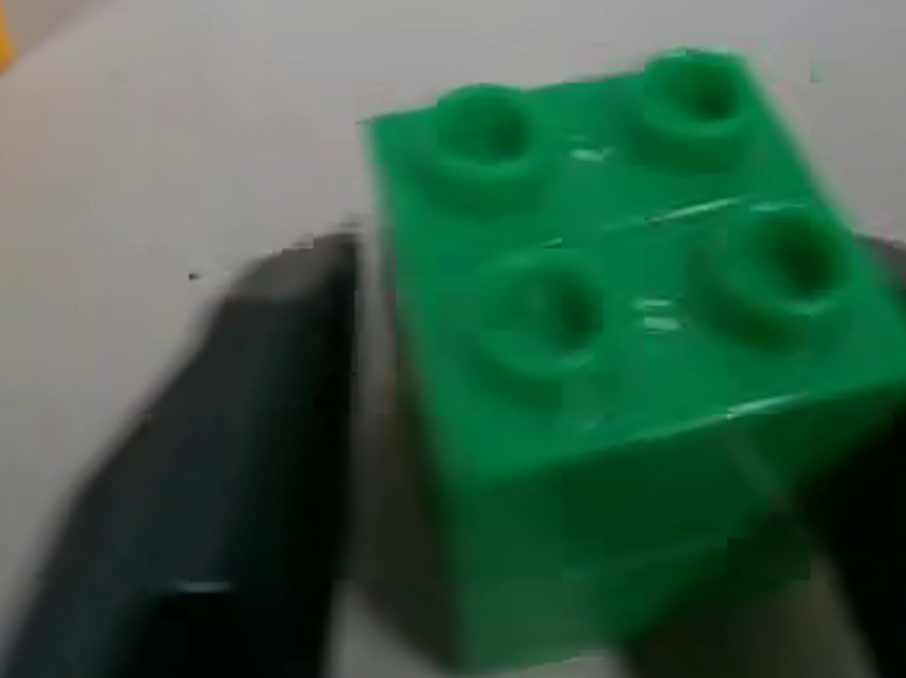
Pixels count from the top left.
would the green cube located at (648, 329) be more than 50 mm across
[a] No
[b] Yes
a
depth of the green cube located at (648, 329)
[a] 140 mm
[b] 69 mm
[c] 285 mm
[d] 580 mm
b
